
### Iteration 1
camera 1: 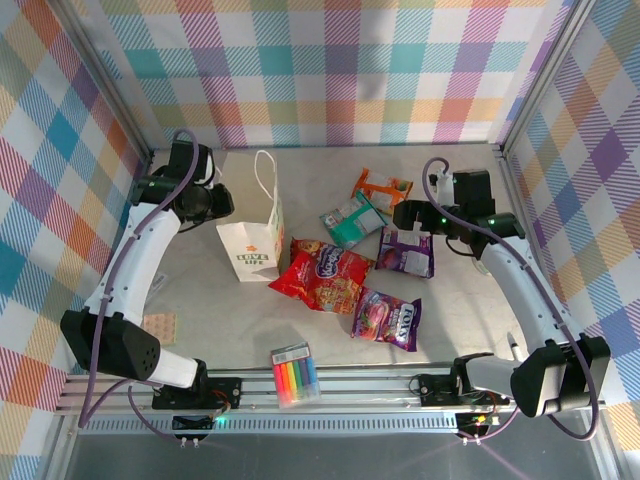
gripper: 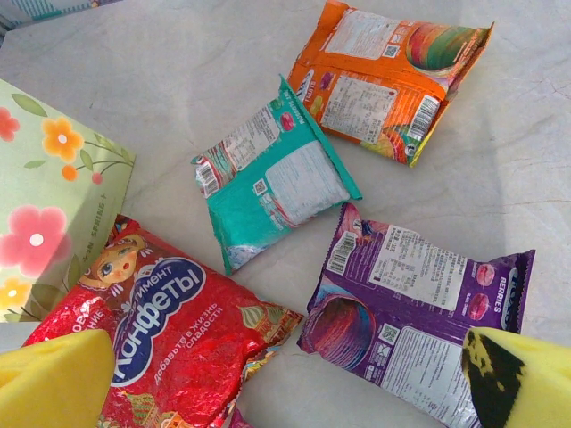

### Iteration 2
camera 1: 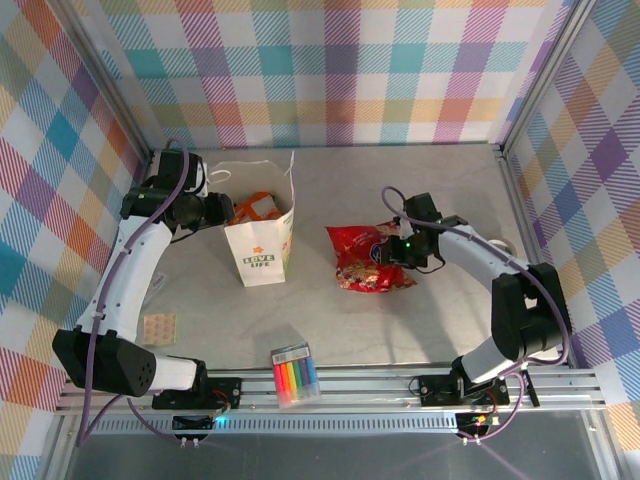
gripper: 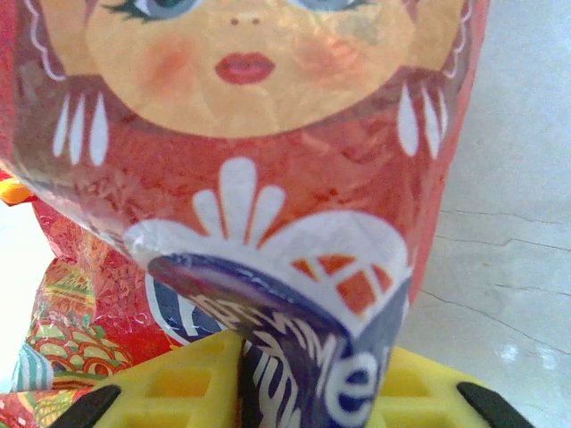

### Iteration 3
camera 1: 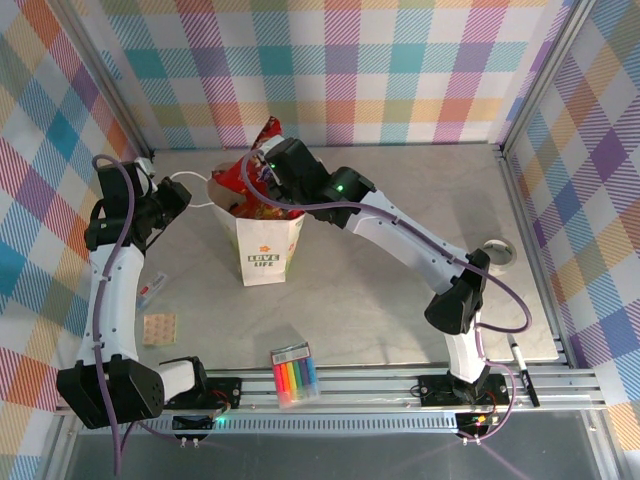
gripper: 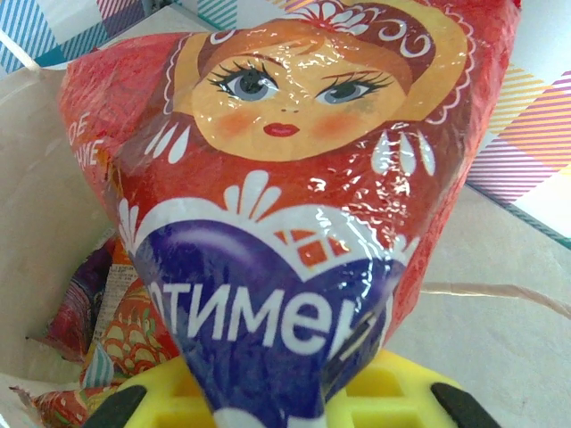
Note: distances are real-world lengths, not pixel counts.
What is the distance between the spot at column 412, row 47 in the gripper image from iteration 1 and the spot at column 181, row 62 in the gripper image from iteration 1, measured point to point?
The distance separating the spot at column 412, row 47 in the gripper image from iteration 1 and the spot at column 181, row 62 in the gripper image from iteration 1 is roughly 29.9 cm.
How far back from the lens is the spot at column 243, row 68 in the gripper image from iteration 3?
In camera coordinates, the spot at column 243, row 68 in the gripper image from iteration 3 has a depth of 8.0 cm.
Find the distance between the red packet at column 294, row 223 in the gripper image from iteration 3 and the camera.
The red packet at column 294, row 223 in the gripper image from iteration 3 has a depth from the camera of 5.8 cm.
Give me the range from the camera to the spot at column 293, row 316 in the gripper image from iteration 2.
Looking through the camera, the spot at column 293, row 316 in the gripper image from iteration 2 is about 5.0 cm away.
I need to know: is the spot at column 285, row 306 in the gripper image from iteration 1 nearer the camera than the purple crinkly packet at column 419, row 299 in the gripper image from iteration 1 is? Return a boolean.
false
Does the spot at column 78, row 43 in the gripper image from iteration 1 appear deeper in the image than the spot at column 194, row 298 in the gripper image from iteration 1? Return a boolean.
true
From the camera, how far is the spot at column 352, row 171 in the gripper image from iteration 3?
Looking through the camera, the spot at column 352, row 171 in the gripper image from iteration 3 is about 6.3 cm away.
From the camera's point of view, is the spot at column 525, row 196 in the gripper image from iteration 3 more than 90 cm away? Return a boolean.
false
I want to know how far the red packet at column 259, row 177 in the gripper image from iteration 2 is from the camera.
The red packet at column 259, row 177 in the gripper image from iteration 2 sits 4.7 cm from the camera.
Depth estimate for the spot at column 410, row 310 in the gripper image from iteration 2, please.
The spot at column 410, row 310 in the gripper image from iteration 2 sits 13.8 cm from the camera.
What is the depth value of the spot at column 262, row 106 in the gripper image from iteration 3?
From the lens, the spot at column 262, row 106 in the gripper image from iteration 3 is about 7.4 cm away.
